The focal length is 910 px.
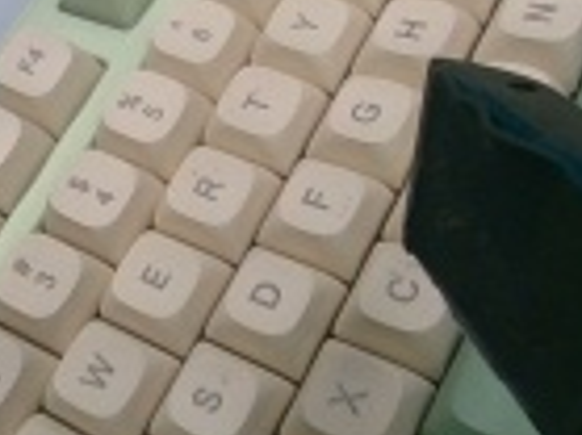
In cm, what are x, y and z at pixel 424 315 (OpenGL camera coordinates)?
(1.9, -1.5, -14.4)

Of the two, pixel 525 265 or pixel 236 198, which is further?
pixel 236 198

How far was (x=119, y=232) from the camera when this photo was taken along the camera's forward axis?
0.16 metres

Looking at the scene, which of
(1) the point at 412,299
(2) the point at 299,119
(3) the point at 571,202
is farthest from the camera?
(2) the point at 299,119

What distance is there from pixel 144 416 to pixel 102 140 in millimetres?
52

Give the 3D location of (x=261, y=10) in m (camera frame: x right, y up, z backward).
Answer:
(-0.006, 0.040, -0.179)

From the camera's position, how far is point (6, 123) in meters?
0.17

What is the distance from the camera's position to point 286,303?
0.15 metres

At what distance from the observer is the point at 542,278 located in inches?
3.62

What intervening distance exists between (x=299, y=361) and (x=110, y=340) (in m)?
0.03

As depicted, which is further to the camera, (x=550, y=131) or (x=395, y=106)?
(x=395, y=106)

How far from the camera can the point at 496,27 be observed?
0.17 metres

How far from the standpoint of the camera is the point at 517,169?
0.310ft

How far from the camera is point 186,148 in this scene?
0.17m

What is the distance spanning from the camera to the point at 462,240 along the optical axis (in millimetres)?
104

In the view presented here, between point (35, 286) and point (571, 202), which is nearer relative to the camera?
point (571, 202)

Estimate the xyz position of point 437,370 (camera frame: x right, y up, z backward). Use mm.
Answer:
(21, -23, -143)

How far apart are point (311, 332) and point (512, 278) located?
5.6cm

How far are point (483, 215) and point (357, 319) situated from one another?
49mm

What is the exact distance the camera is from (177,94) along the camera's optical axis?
0.551ft

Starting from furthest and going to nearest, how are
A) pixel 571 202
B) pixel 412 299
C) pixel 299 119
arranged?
pixel 299 119
pixel 412 299
pixel 571 202

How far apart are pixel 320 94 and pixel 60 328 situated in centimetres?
6.3

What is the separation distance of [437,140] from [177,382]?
62 mm
